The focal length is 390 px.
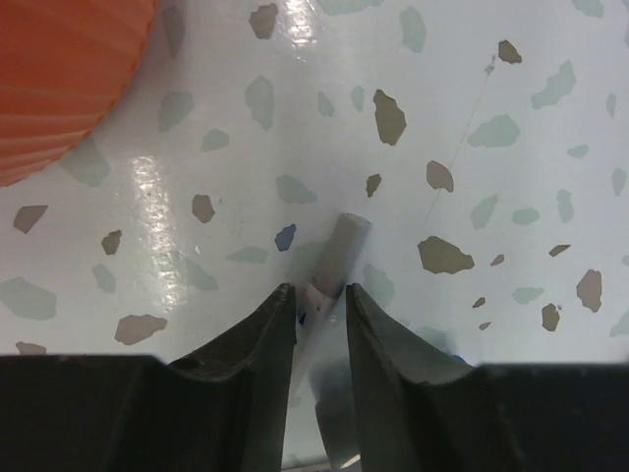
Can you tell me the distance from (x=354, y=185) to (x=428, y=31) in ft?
0.19

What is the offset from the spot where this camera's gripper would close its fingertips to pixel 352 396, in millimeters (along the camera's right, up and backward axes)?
(14, -46, -9)

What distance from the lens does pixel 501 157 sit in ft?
0.48

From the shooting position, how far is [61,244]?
138 millimetres

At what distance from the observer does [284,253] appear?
0.484 feet

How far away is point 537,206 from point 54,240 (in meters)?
0.18

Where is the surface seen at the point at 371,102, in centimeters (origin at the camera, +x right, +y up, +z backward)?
(1.7, 4.8, -13.5)

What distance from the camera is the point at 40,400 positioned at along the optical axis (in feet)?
0.10

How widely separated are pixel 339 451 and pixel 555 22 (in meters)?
0.17

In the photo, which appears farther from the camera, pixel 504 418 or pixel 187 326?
pixel 187 326

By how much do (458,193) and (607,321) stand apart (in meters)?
0.10

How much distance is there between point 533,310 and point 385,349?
0.11 metres

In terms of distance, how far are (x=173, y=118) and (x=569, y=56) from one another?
0.14 metres

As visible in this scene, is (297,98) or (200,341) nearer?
(297,98)

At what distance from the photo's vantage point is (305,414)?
0.17 metres

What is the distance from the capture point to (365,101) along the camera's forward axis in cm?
13.4

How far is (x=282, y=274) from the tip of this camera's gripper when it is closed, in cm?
1.5

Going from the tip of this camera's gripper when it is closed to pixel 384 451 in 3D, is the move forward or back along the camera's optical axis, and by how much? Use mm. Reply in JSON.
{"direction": "back", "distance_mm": 80}

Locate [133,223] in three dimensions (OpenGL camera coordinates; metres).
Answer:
(-0.068, 0.007, -0.138)

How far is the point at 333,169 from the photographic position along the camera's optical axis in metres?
0.14

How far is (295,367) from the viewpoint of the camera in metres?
0.16

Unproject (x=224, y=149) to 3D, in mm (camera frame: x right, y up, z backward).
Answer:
(-34, 32, -134)

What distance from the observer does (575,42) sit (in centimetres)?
13.5

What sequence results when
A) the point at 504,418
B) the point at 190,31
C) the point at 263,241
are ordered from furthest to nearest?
1. the point at 263,241
2. the point at 190,31
3. the point at 504,418

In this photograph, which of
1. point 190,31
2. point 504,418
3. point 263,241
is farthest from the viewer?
point 263,241

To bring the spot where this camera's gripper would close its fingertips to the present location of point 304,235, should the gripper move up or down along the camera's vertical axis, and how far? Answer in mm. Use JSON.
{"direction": "up", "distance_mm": 20}
